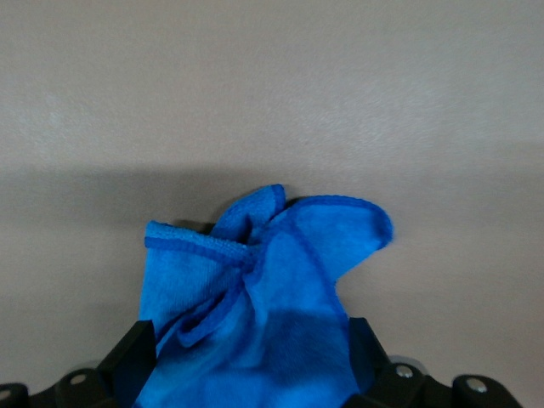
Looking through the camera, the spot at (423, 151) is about 16.7 centimetres away.
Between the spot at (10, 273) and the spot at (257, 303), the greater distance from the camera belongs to the spot at (10, 273).
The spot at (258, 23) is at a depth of 15.7 centimetres.
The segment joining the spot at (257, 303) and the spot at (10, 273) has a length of 13.3 centimetres.
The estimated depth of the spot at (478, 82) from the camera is 16.3 centimetres.
